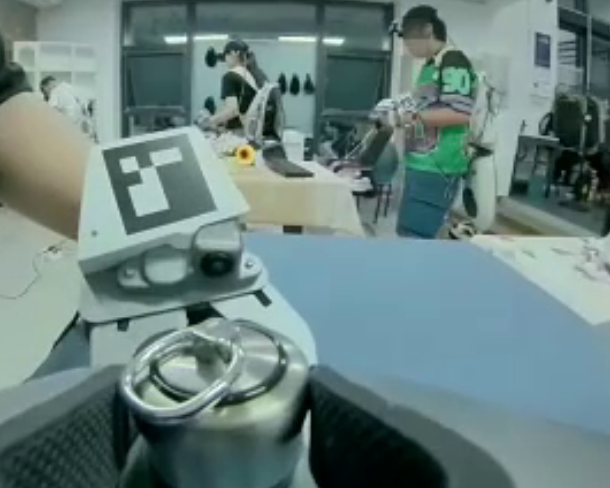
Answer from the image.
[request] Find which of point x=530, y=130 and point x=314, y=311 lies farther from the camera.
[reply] point x=530, y=130
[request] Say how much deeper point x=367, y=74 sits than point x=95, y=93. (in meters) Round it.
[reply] 0.7
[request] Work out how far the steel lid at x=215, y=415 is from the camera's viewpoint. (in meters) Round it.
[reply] 0.1
